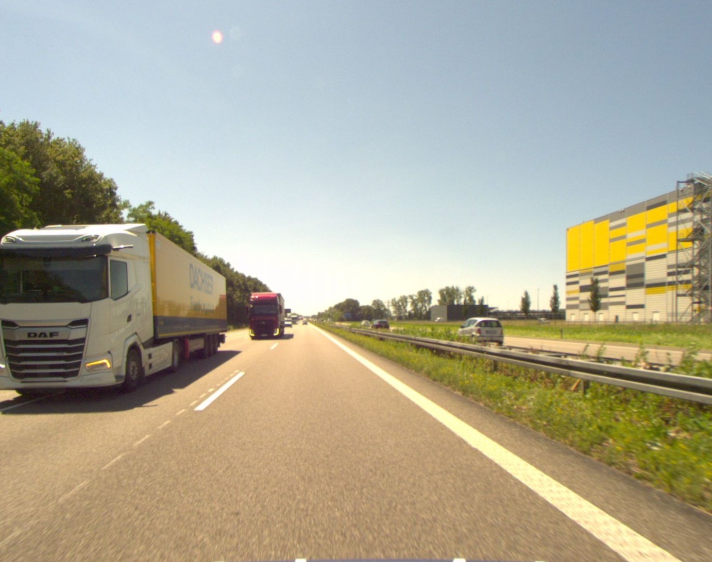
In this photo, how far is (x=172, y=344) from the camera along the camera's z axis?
44.7 ft

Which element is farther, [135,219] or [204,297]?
[135,219]

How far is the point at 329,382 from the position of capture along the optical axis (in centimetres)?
1188

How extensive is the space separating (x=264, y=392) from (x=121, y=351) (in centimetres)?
325

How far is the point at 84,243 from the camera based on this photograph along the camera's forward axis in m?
9.07

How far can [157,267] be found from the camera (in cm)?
1207

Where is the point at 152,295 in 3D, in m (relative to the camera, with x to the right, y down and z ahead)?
(-5.29, 0.34, 11.71)

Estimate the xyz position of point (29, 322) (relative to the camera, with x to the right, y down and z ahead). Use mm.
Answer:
(-6409, 784, 8552)

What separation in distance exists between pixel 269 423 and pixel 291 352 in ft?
50.8

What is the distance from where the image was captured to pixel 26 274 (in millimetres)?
8957

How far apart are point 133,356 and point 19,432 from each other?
11.4ft

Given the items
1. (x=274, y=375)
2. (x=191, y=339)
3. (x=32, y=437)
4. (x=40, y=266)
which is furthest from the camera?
(x=191, y=339)

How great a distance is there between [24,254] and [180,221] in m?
60.8

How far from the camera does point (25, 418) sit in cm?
766

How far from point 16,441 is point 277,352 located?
54.4ft

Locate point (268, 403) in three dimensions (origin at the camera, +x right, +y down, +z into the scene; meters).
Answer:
(-1.75, 2.44, 9.11)

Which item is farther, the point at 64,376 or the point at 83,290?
the point at 83,290

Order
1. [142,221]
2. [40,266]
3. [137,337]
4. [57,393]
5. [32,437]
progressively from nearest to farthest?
[32,437] < [57,393] < [40,266] < [137,337] < [142,221]

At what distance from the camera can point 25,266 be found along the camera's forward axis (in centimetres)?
895

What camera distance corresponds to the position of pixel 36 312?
28.2ft

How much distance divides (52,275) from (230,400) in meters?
4.45

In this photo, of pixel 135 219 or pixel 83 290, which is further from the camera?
pixel 135 219

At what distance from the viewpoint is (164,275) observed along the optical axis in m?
12.8
